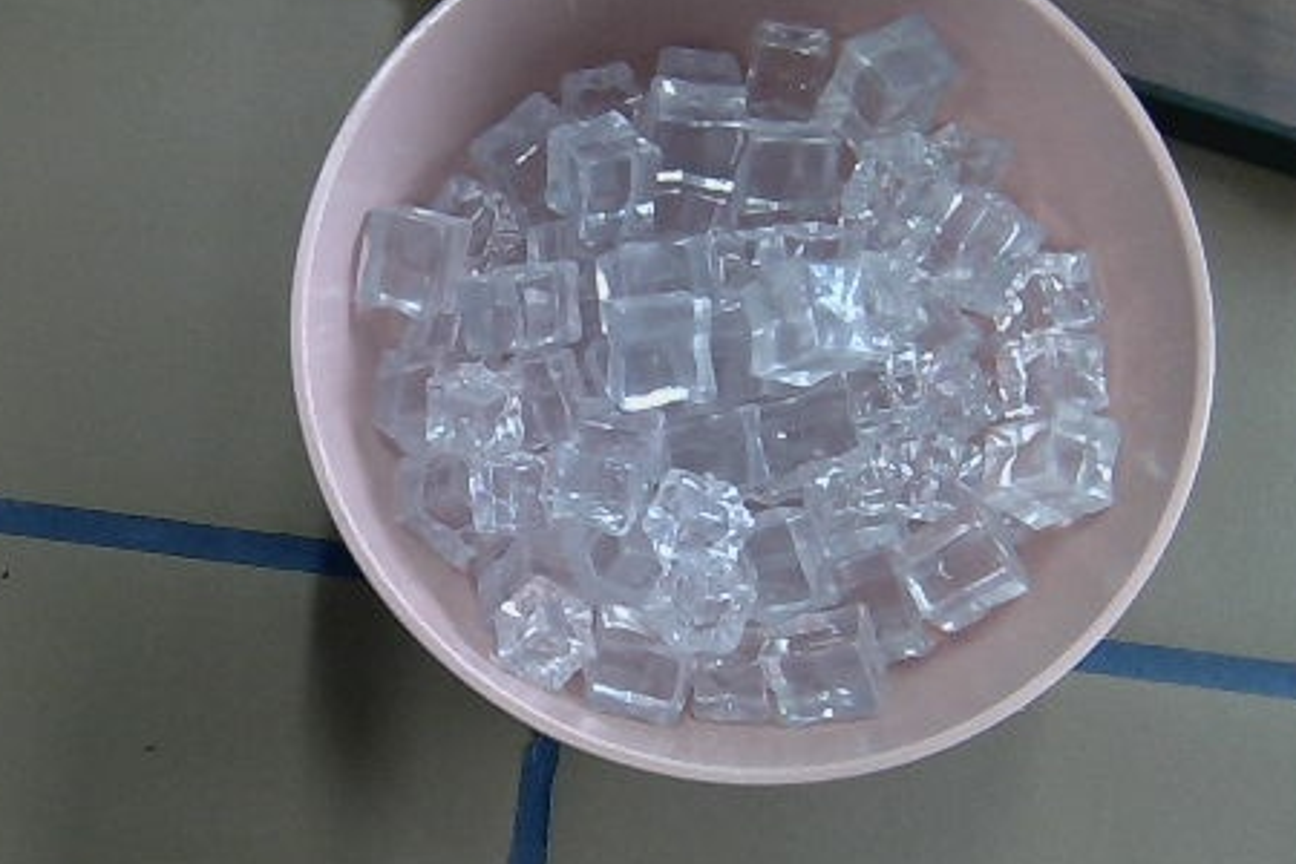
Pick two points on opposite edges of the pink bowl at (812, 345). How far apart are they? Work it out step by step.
Real span: about 20.5 cm
Edge pixels: (295, 345), (1211, 345)
Apparent span = 1211 - 295 = 916 px
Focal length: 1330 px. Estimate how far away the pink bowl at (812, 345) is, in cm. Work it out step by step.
Distance = focal length * real span / apparent span = 1330 * 20.5 / 916 = 29.8 cm
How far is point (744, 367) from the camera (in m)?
0.322
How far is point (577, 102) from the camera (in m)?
0.338
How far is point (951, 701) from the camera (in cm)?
29.4
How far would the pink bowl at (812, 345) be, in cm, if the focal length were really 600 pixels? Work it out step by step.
Distance = focal length * real span / apparent span = 600 * 20.5 / 916 = 13.4 cm
